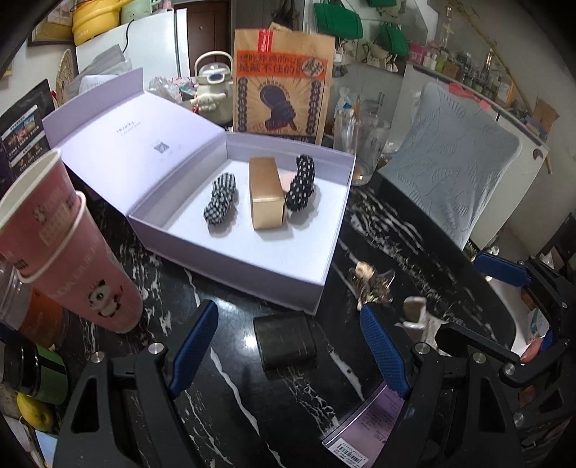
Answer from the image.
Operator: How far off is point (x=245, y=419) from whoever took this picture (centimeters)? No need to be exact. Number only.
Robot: 14
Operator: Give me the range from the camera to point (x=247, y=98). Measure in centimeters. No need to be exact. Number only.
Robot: 29
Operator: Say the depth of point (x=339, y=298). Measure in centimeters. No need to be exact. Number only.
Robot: 22
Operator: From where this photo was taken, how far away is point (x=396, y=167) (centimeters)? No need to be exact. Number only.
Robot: 74
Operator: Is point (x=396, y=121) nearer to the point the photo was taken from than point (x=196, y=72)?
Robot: No
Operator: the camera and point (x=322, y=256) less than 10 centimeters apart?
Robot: No
